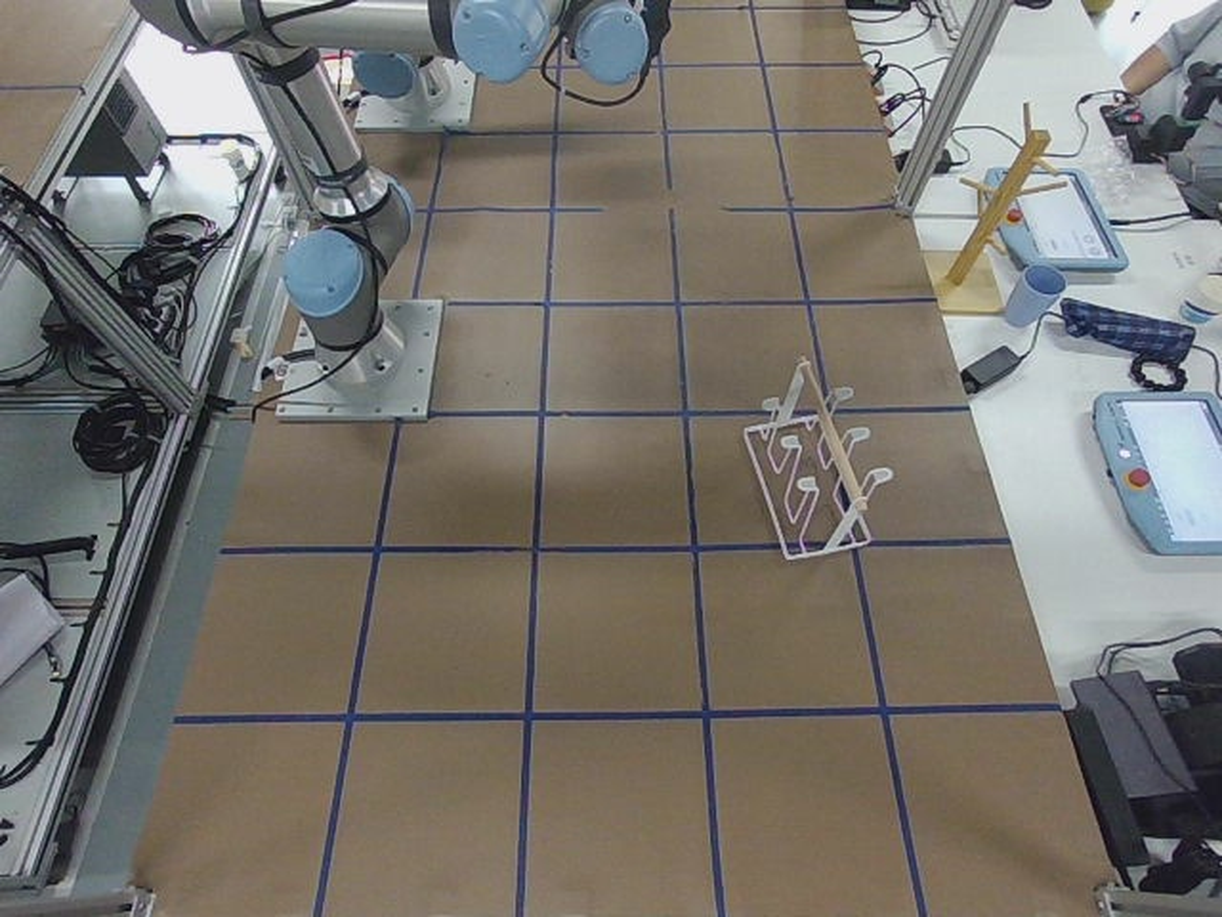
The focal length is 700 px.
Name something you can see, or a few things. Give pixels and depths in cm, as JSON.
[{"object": "blue cup on desk", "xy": [1039, 287], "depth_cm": 130.5}, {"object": "black beaded bracelet", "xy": [1180, 379], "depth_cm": 129.3}, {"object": "blue checked cloth", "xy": [1138, 333], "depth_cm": 131.0}, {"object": "white paper cup", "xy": [1205, 304], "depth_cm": 130.6}, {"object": "white wire cup rack", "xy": [808, 490], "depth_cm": 94.7}, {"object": "aluminium frame post", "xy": [932, 144], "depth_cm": 126.8}]
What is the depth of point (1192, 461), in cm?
118.7
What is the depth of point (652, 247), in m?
1.37
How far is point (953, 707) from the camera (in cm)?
94.6
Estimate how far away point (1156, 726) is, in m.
0.92
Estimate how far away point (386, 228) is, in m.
1.10
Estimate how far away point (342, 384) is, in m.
1.19
